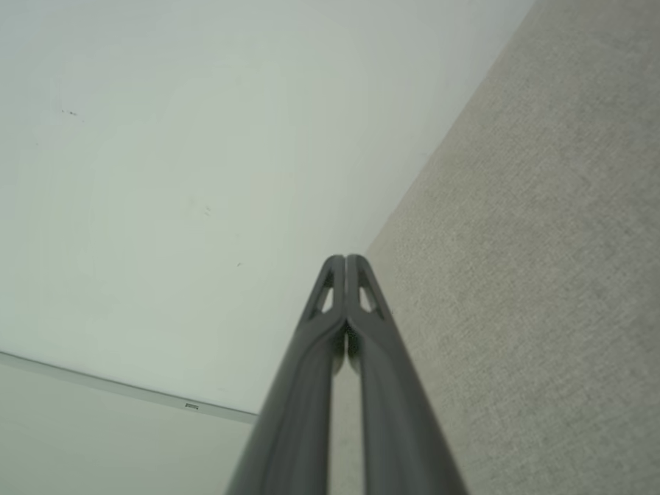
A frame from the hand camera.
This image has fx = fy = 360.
Roughly how far is the worktop seen at (x=610, y=241) from the wall seen at (x=95, y=132) in the actual scene?
70.2 cm
Point (x=561, y=291) is how far from the camera?
17.4 cm
Quick one: depth of the wall seen at (x=95, y=132)?
59.5 cm
